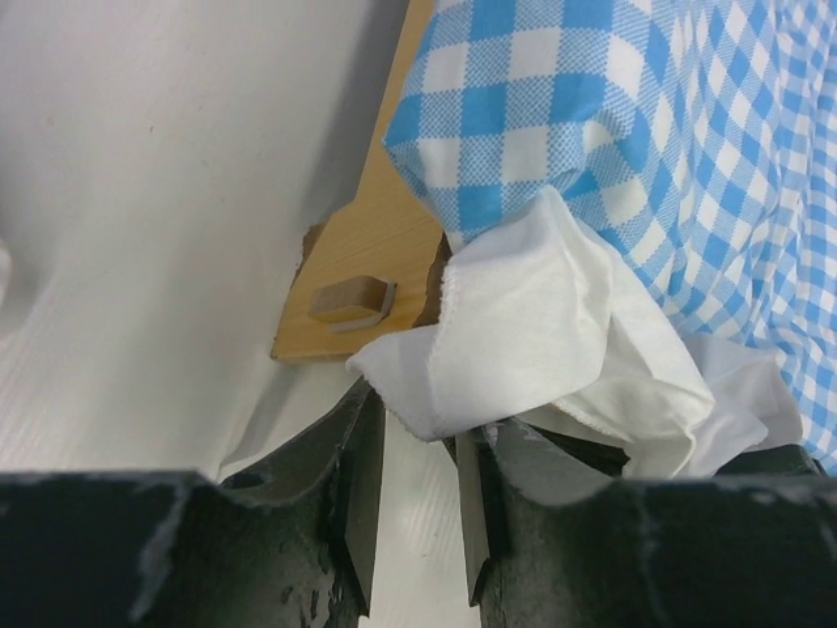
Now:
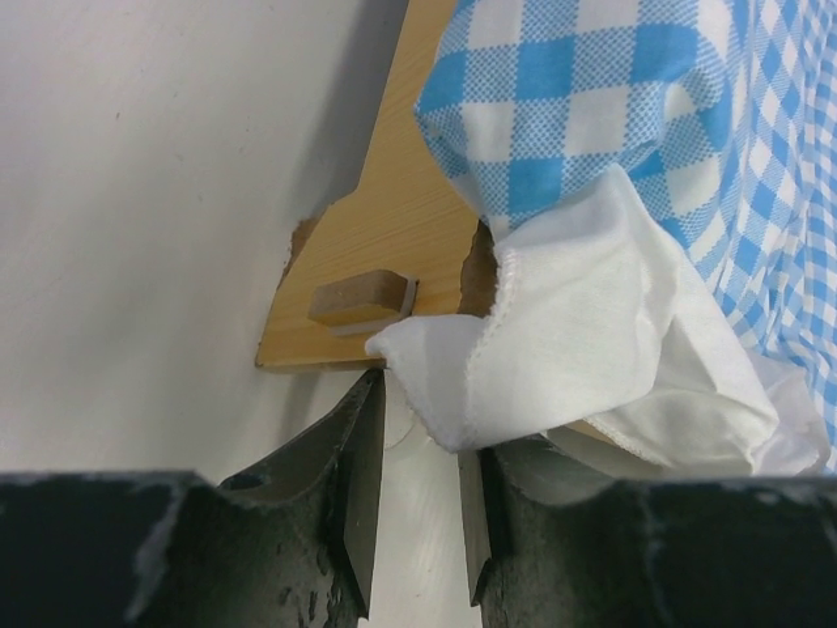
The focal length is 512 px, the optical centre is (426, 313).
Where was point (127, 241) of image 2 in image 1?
[157, 250]
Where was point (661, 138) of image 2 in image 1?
[582, 166]
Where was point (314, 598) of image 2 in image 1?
on the gripper
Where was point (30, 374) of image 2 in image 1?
[81, 367]
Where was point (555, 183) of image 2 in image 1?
[496, 205]
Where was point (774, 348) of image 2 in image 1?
[762, 335]
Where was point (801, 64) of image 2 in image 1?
[774, 65]
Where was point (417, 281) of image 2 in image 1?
[395, 284]
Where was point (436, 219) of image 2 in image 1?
[414, 229]
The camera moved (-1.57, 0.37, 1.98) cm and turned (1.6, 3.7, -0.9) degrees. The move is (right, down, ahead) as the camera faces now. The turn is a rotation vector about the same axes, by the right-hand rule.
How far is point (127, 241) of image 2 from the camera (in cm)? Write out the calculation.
Match in image 1: (157, 250)
Lens distortion: small
With the camera's turn undone = (157, 250) rotated by (-1.6, -3.7, 0.9) degrees = (115, 258)
Shift in y = 258 − 241 = 17 px
Pixels from centre = 258 − 313 = -55 px
Depth = (focal length × move down − pixels from centre × move ahead) / shift = (512 × 0.37 − (-55) × 1.98) / 17 = (189.44 − (-108.9)) / 17 = 298.34 / 17 = 17.5 cm
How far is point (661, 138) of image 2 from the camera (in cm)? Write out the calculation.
Match in image 1: (582, 166)
Lens distortion: small
With the camera's turn undone = (582, 166) rotated by (-1.6, -3.7, 0.9) degrees = (548, 186)
Shift in x = 548 − 661 = -113 px
Pixels from centre = 548 − 426 = 122 px
Depth = (focal length × move right − pixels from centre × move ahead) / shift = (512 × (-1.57) − 122 × 1.98) / (-113) = (-803.84 − 241.56) / (-113) = -1045.4 / (-113) = 9.3 cm
